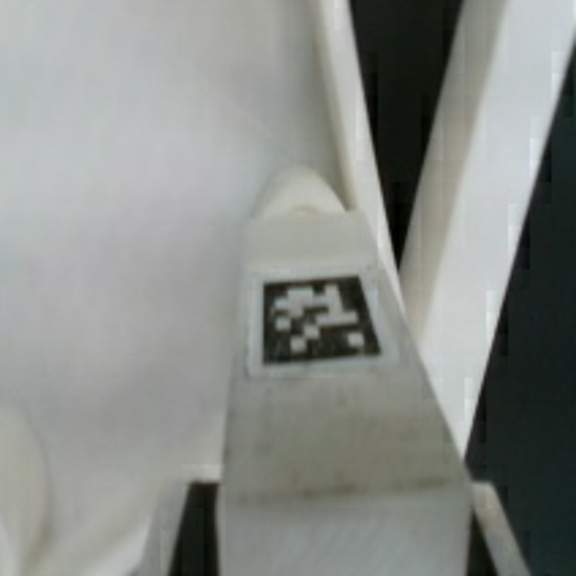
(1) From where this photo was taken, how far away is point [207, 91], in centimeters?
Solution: It's 14 centimeters away.
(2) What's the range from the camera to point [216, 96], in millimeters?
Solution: Close to 139 millimeters.
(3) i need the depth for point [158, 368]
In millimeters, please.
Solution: 138 millimeters or so.
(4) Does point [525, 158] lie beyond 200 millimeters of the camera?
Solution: no
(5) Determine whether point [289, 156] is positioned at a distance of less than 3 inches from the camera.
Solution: no
